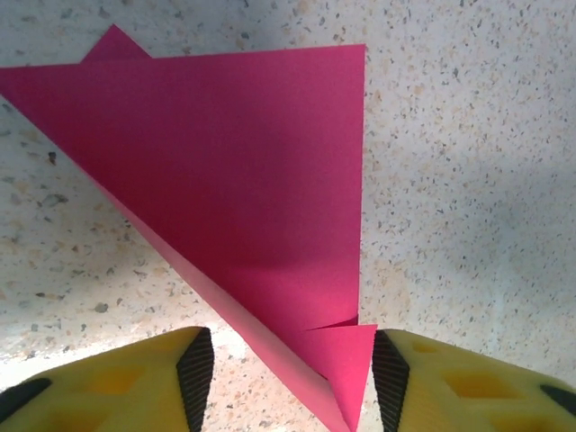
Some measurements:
Give me the range from the camera to the surface at column 301, row 404.

about 161 mm

From where this photo was taken, how far away is the surface at column 25, row 86?

about 90 mm

What's the distance to the surface at column 79, row 31 from the camera position?

about 96 mm

What distance separates the surface at column 166, row 47 from the camera?

about 107 mm

